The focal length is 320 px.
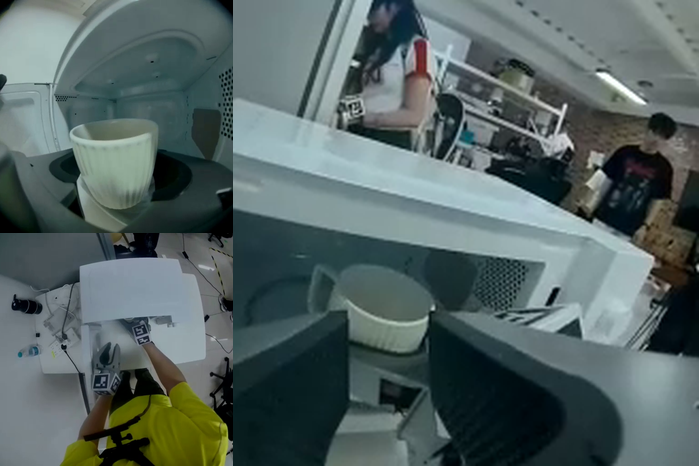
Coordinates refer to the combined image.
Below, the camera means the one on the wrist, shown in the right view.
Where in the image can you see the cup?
[380, 305]

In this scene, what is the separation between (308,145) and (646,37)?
4.375 meters

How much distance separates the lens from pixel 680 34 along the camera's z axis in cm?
289.6

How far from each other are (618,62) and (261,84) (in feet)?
16.999

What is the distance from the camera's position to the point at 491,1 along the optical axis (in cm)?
337.0

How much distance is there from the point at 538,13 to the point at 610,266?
4.460m

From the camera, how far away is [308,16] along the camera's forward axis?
15.99 inches

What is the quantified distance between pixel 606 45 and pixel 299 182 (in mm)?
4932

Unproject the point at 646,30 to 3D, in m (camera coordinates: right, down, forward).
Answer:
(2.192, -2.151, 3.100)

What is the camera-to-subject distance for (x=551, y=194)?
286.5 cm

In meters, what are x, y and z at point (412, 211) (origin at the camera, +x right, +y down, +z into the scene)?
(-0.034, -0.013, 0.208)

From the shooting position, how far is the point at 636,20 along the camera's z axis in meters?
2.964

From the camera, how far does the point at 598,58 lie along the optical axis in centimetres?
444.2

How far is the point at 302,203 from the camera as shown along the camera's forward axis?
0.555 feet

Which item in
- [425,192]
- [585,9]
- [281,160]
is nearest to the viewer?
[281,160]

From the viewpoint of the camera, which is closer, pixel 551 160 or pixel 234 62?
pixel 234 62

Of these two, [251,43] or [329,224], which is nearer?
[329,224]

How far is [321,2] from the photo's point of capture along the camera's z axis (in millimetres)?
408
